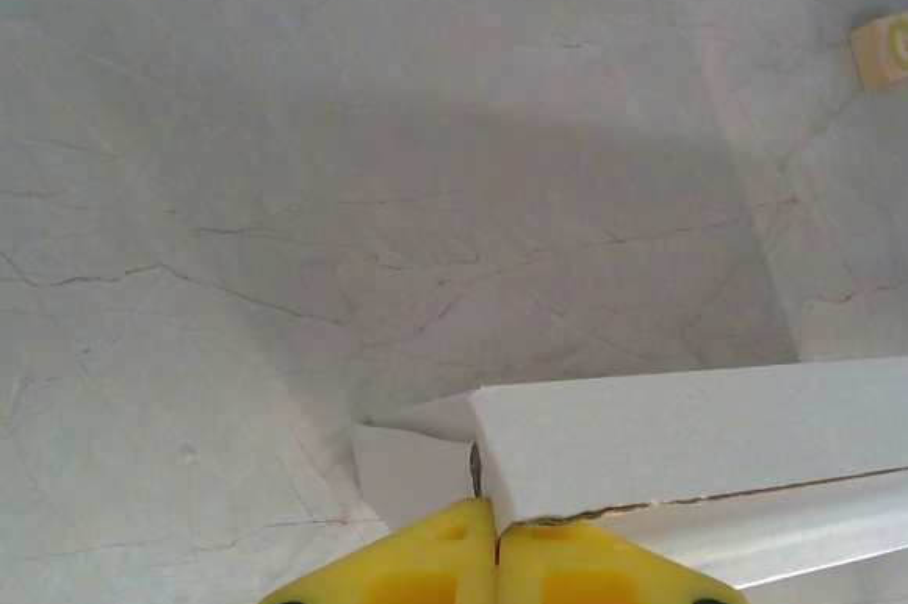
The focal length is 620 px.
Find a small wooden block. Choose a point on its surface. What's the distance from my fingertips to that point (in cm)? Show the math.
Where the fingertips would meet: pixel (497, 536), depth ≈ 9.3 cm
Small wooden block: pixel (886, 50), depth ≈ 28.7 cm
Ahead = object depth - fingertip depth = 28.7 - 9.3 = 19.4 cm
Right of the fingertips ≈ 18.5 cm
Down from the fingertips ≈ -15.5 cm
Distance = sqrt(ahead^2 + right^2 + down^2) = sqrt(19.4^2 + 18.5^2 + (-15.5)^2) = 31.0 cm
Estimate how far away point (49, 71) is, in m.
0.185
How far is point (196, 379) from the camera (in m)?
0.195
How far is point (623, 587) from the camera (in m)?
0.069
